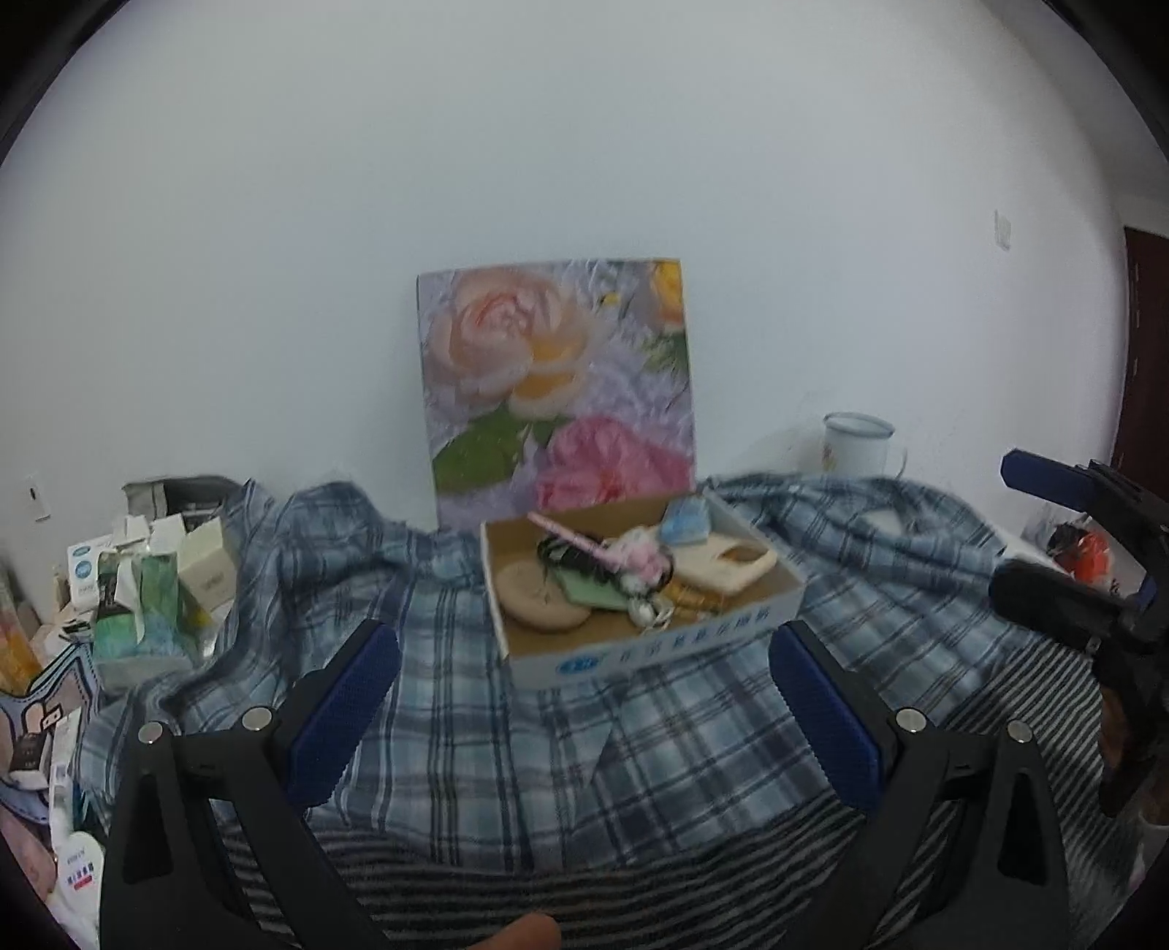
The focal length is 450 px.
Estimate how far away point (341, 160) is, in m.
0.347
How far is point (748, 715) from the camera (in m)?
0.257
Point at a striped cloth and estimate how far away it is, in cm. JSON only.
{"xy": [481, 773], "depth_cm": 22.5}
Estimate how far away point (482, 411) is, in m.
0.460
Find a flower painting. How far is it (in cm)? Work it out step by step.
Location: (554, 370)
Edge pixels: (425, 402), (689, 379)
Apparent span = sqrt((689 - 425)^2 + (402 - 379)^2) = 265 px
True span ≈ 29.1 cm
Distance = focal length * true span / apparent span = 450 * 29.1 / 265 = 49.4 cm
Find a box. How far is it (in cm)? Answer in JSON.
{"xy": [606, 644], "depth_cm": 27.9}
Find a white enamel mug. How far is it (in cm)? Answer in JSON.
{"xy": [854, 437], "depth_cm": 50.1}
